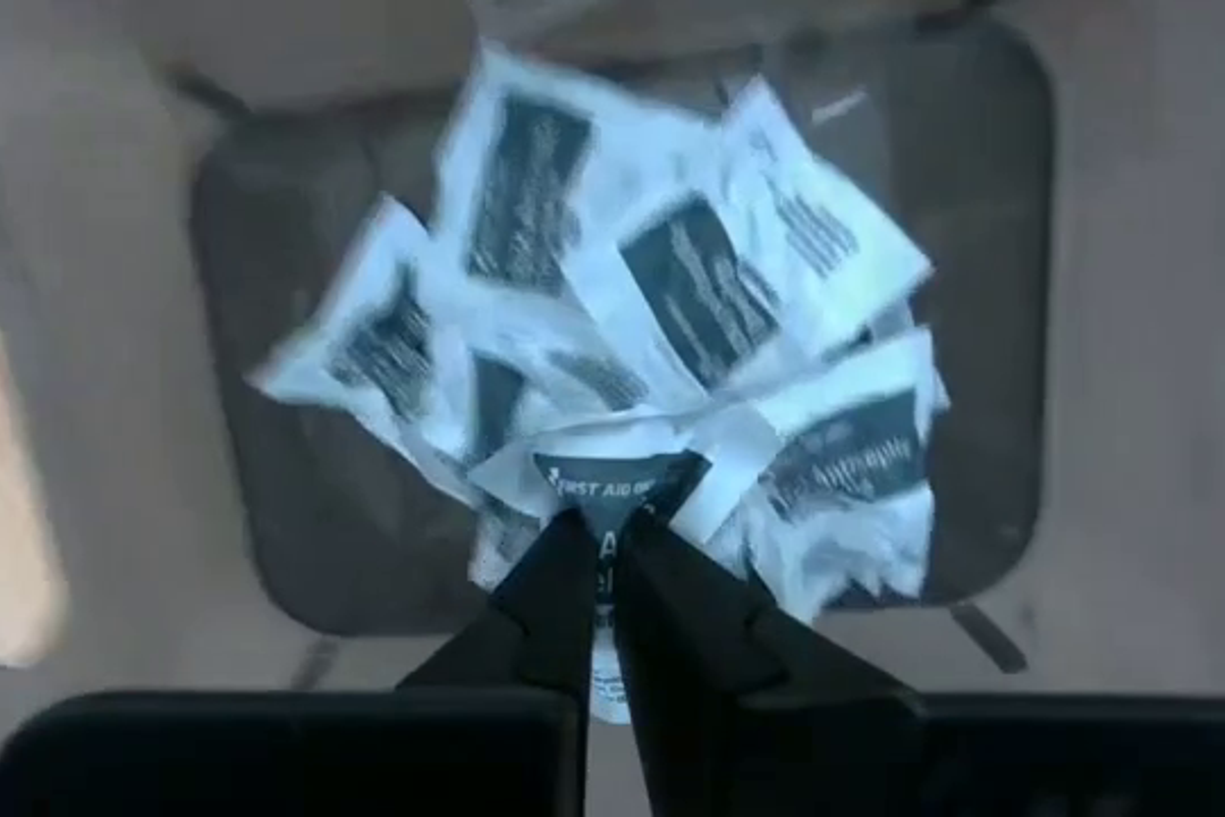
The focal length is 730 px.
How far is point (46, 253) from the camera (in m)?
0.164
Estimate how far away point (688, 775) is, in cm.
6.9
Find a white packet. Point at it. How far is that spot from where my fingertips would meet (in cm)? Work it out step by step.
Where the fingertips would meet: pixel (598, 537), depth ≈ 10.9 cm
White packet: pixel (559, 144), depth ≈ 13.6 cm
Forward = object depth − fingertip depth = 13.6 − 10.9 = 2.7 cm
Right of the fingertips ≈ -0.5 cm
Down from the fingertips ≈ -6.9 cm
Total distance = √(forward² + right² + down²) = √(2.7² + (-0.5)² + (-6.9)²) = 7.4 cm
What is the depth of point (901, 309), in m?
0.136
